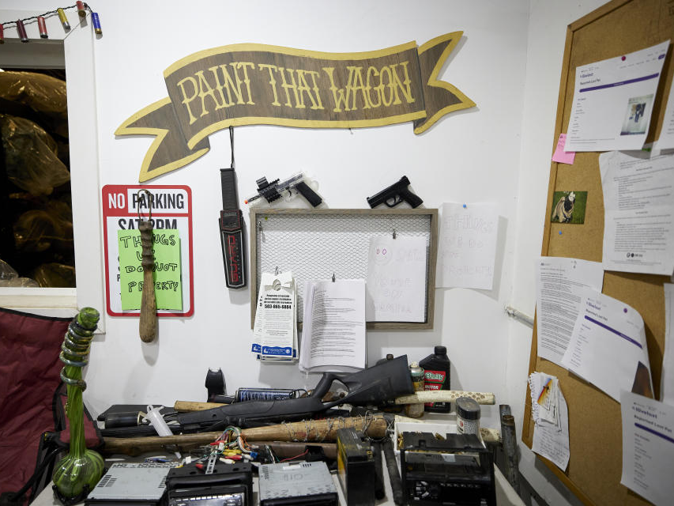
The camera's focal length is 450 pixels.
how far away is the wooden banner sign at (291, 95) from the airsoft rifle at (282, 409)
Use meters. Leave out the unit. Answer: 1.00
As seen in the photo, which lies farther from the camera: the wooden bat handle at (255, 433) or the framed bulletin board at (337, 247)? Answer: framed bulletin board
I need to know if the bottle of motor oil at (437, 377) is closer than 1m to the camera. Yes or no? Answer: No.
